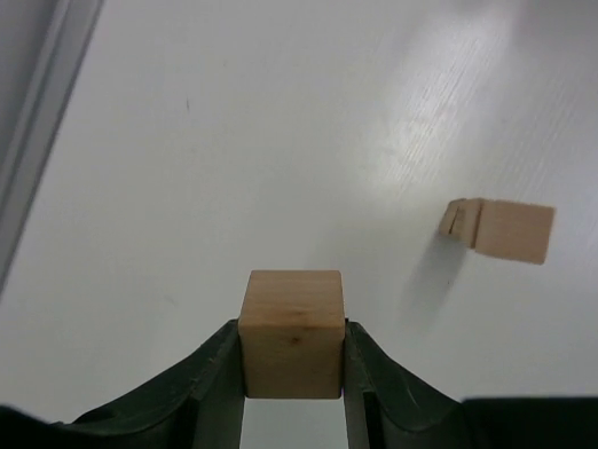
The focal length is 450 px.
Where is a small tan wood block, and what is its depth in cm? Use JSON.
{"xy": [291, 320], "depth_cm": 12.7}
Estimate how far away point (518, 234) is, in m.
0.232
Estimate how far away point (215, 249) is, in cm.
43.8
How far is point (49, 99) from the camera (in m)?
0.443
